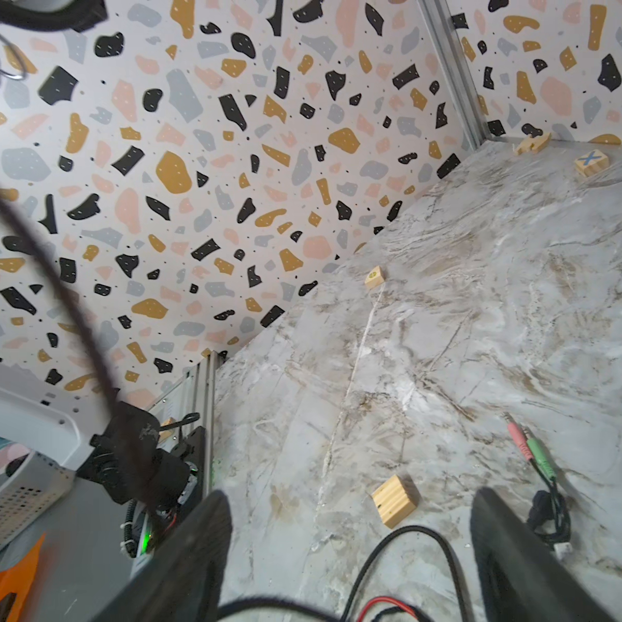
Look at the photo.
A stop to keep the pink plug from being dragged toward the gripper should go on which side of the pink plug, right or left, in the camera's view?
left
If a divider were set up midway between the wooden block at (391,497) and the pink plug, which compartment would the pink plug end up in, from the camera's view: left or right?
right
